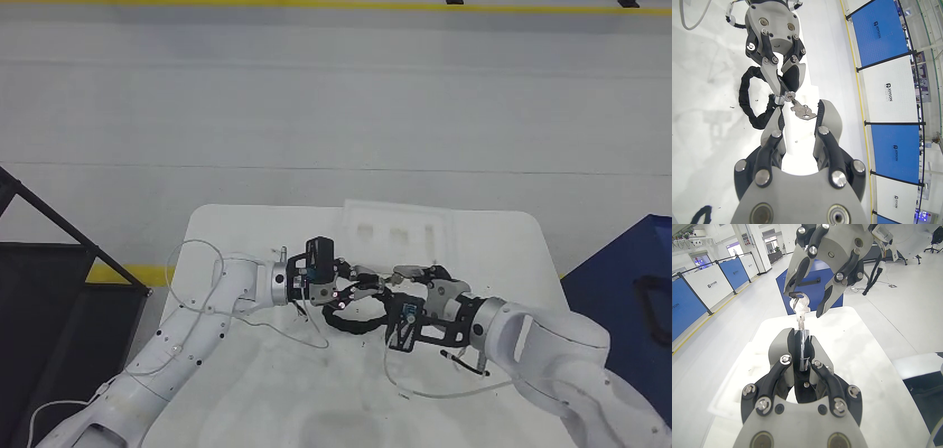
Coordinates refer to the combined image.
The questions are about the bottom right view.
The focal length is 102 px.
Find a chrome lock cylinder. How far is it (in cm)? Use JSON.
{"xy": [802, 351], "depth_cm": 11.2}
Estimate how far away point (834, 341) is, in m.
0.45
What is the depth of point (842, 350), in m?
0.40
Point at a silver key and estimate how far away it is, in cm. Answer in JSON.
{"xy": [800, 307], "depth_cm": 11.8}
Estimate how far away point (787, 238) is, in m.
5.24
